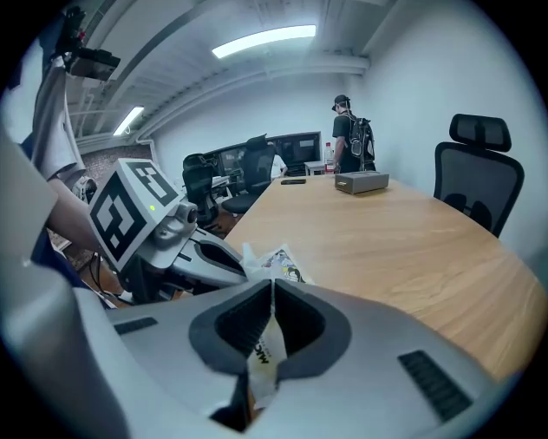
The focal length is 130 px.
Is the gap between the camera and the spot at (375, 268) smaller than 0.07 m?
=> No
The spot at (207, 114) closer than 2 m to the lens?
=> No
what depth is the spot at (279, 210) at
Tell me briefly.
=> It's about 0.44 m away.
